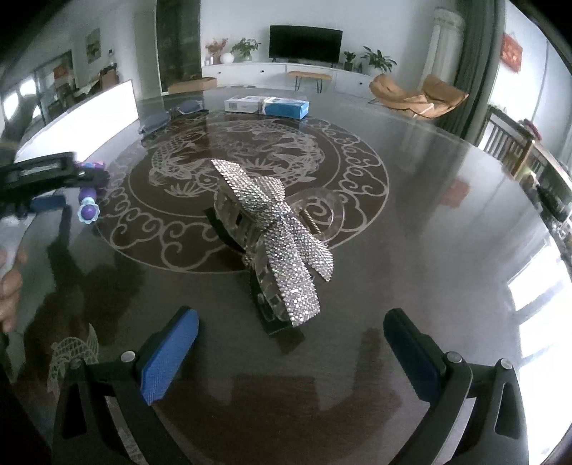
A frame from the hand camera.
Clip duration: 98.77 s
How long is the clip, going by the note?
98.77 s
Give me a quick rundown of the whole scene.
A dark, shiny surface with a round decorative pattern fills most of the view, and a sparkly silver bow-shaped item sits near the middle. Black gripper fingers show at the bottom, with another gripper or similar device at the left. Behind are a white cabinet with a screen and plants, a tan chair, and curtains by the windows.
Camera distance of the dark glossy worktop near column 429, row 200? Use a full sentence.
From the lens, the dark glossy worktop near column 429, row 200 is about 20.1 centimetres away.
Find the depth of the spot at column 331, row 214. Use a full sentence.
The spot at column 331, row 214 sits 17.0 centimetres from the camera.
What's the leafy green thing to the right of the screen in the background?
It's a potted plant.
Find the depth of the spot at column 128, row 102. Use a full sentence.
Relative to the camera, the spot at column 128, row 102 sits at a depth of 30.2 centimetres.
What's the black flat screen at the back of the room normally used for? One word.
Viewing
